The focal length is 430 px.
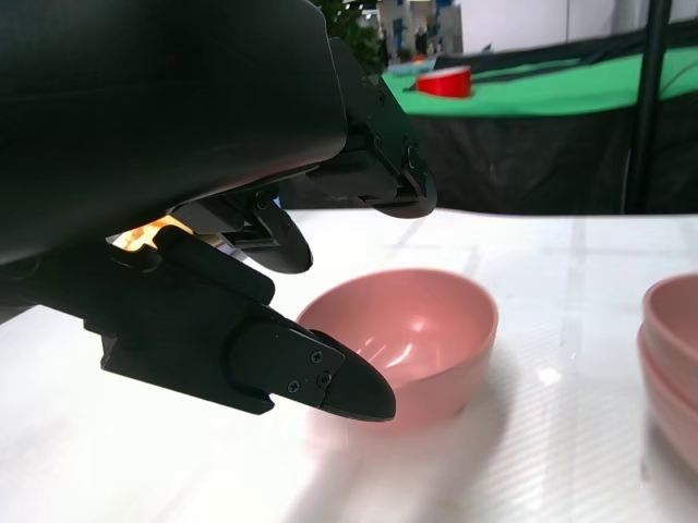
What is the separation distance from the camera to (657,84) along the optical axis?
55.5cm

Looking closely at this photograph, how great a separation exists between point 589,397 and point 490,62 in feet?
3.321

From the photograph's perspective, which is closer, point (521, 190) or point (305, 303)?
point (305, 303)

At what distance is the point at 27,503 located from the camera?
248 mm

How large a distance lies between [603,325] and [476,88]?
1.867 feet

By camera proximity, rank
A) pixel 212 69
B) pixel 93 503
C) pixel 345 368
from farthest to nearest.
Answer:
1. pixel 93 503
2. pixel 345 368
3. pixel 212 69

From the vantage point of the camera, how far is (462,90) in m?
0.727

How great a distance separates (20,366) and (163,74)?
0.458m

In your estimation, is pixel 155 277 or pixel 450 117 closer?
pixel 155 277

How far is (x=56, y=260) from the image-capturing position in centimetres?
7.2

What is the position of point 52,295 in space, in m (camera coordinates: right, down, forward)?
(-0.051, 0.006, 0.073)

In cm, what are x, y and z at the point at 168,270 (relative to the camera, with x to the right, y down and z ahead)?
(-3.8, 0.2, 8.8)

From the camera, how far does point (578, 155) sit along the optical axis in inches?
24.81

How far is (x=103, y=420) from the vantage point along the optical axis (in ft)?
0.997

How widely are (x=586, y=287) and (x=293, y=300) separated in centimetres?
25.6

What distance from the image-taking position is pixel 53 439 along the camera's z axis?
0.296 m

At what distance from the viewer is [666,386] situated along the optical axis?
170 mm

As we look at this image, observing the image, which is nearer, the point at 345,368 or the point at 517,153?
the point at 345,368

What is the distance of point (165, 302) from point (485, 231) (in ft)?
1.429

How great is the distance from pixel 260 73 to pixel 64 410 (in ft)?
1.164

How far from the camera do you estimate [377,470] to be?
0.224 metres

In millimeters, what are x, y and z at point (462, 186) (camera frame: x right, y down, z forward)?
(177, -123, 709)

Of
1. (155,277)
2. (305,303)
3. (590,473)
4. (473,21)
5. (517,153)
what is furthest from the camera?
(473,21)
